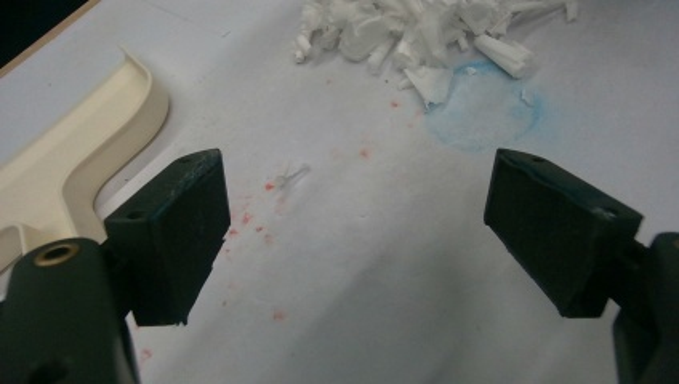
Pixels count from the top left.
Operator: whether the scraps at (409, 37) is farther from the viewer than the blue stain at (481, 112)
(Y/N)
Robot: Y
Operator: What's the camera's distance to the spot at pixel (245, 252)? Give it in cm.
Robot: 15
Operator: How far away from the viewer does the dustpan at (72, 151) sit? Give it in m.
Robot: 0.22
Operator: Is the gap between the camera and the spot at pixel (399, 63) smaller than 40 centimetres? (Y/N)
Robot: Y
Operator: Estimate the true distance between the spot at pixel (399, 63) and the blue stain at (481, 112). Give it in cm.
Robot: 5
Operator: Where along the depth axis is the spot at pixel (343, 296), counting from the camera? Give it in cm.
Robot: 13
